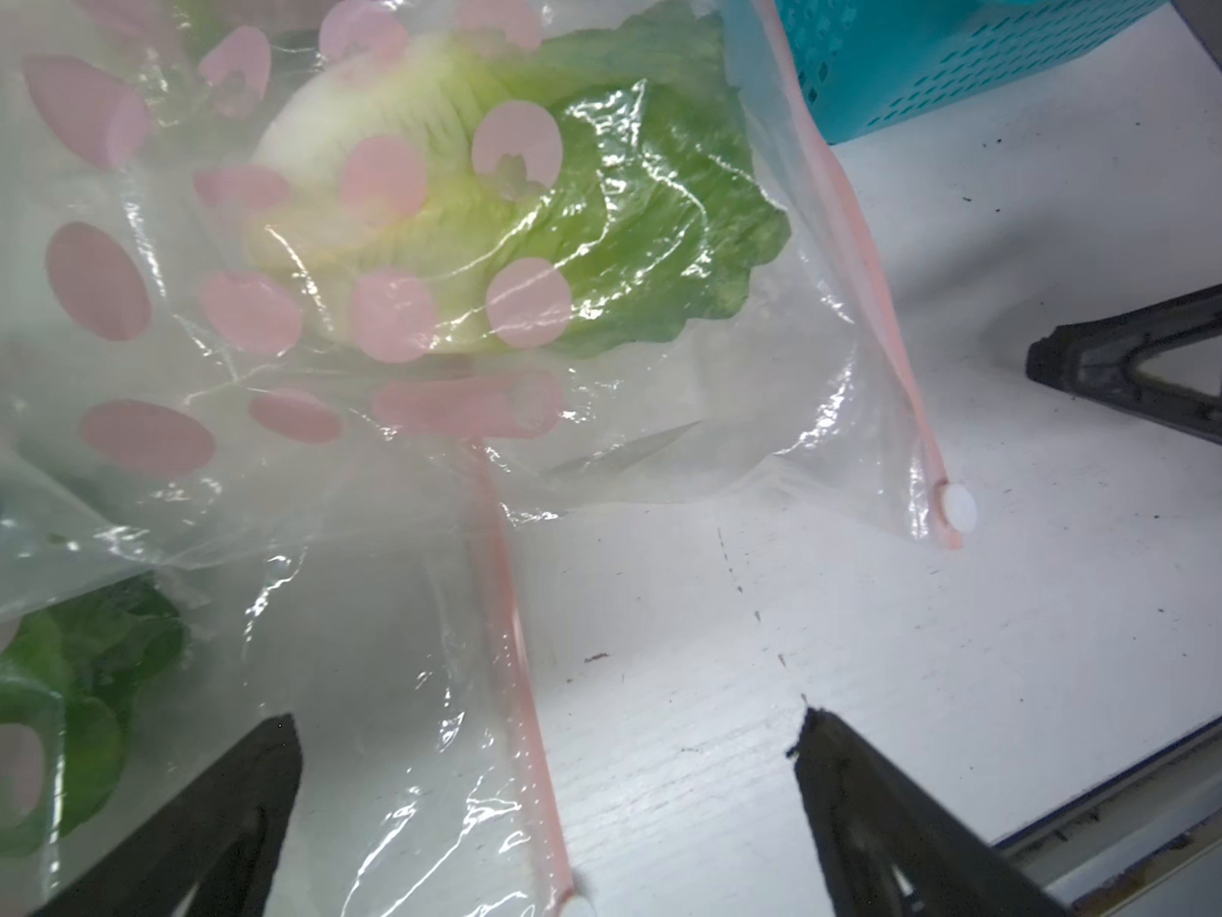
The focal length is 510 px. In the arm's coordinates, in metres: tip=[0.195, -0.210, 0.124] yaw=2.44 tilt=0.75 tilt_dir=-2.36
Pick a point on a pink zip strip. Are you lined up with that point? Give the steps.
Pink zip strip: pixel (525, 715)
Spot straight below the gripper: (528, 672)
Gap right in the image ~ -0.002 m
Gap up in the image ~ -0.015 m
Image right, in the arm's axes = (cos(yaw), sin(yaw)) = (cos(2.44), sin(2.44)) = (-0.764, 0.645)
Image up, in the arm's axes = (-sin(yaw), cos(yaw)) = (-0.645, -0.764)
Move = gap right * image right + gap up * image up = -0.002 * (-0.764, 0.645) + (-0.015) * (-0.645, -0.764) = (0.011, 0.010) m
Target = tip + move = (0.195, -0.210) + (0.011, 0.010) = (0.206, -0.200) m
Distance to move = sqrt(0.011**2 + 0.010**2) = 0.015 m
Lined up (within 0.02 m)? 0.015 < 0.02, so yes
